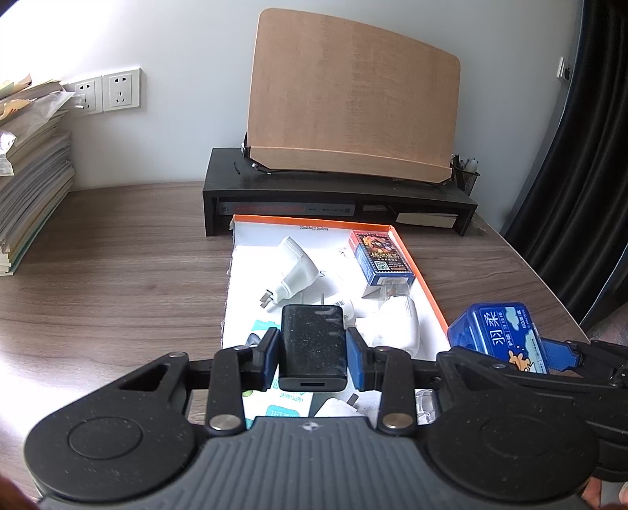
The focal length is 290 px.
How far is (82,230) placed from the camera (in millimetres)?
387

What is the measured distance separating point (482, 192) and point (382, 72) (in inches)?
21.48

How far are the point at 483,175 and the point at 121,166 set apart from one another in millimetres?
935

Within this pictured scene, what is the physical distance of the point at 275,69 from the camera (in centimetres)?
37.5

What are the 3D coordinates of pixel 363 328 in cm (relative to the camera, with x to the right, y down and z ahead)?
(4.9, 6.0, 28.2)

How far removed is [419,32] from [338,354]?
2.170 ft

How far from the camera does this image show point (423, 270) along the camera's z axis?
1.440 ft

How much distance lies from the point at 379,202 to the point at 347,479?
1.796 feet

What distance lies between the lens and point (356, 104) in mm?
430

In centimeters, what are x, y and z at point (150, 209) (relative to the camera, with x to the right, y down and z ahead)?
(-28.9, -10.4, 45.7)

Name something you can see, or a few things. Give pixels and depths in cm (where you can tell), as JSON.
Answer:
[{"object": "black desk riser", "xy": [338, 192], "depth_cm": 42.8}, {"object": "dark curtain", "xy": [589, 157]}, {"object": "white plug adapter", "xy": [293, 271], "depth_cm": 32.2}, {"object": "black charger", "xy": [314, 347], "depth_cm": 14.0}, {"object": "blue card box", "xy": [383, 255], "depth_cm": 36.6}, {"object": "orange-rimmed box lid", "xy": [416, 267]}]

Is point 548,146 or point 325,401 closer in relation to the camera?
point 325,401

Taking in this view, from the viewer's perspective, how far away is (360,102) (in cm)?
42.9

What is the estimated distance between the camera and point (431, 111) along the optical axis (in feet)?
1.51

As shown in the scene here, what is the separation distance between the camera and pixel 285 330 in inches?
5.78

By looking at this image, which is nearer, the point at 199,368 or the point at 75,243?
the point at 199,368

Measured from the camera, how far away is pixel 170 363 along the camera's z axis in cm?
8.5

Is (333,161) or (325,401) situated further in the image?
(333,161)
